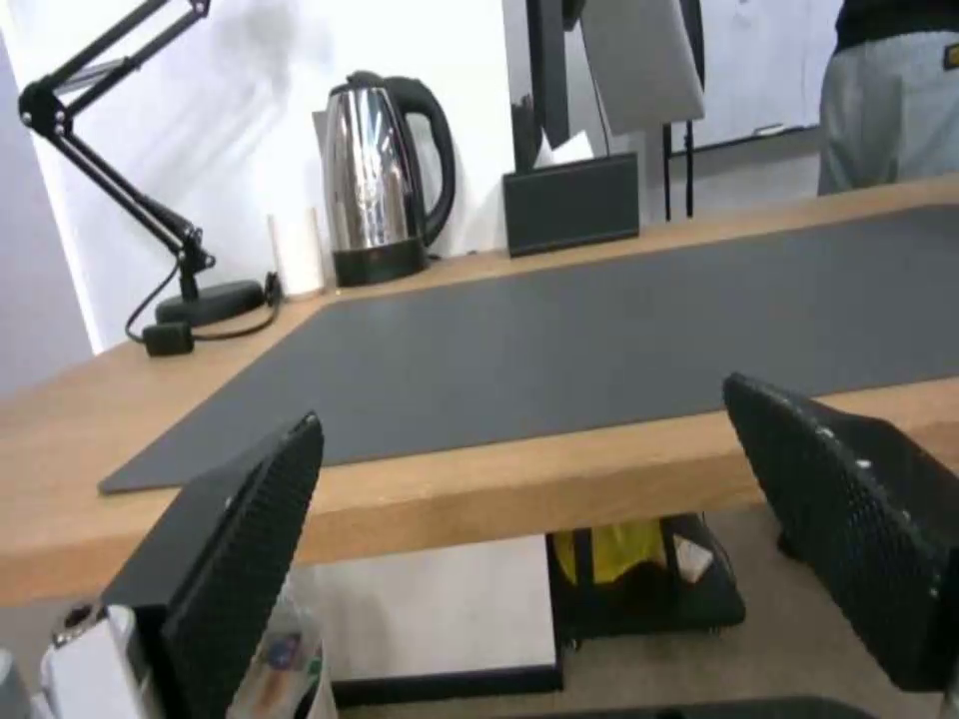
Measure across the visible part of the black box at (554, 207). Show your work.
Real size ≈ 19.9 cm
Edges: (506, 216), (638, 193)
Apparent size = sqrt((638 - 506)^2 + (216 - 193)^2) = 134 px
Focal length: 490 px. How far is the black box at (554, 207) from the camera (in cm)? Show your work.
Depth = focal length * real size / apparent size = 490 * 19.9 / 134 = 72.8 cm
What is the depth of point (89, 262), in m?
0.91
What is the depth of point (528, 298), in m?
0.49
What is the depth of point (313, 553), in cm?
21.7
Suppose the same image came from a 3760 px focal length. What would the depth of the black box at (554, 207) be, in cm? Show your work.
Depth = focal length * real size / apparent size = 3760 * 19.9 / 134 = 558.4 cm
